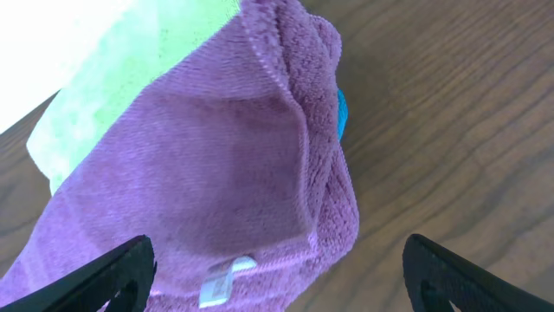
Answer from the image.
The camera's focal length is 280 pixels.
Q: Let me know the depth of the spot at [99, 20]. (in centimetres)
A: roughly 26.9 cm
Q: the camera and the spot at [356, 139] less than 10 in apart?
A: yes
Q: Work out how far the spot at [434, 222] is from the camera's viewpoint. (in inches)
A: roughly 6.8 in
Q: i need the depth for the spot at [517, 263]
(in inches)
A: roughly 6.2 in
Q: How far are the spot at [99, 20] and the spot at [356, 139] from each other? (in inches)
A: roughly 10.5 in
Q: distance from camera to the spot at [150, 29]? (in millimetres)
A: roughly 212 mm
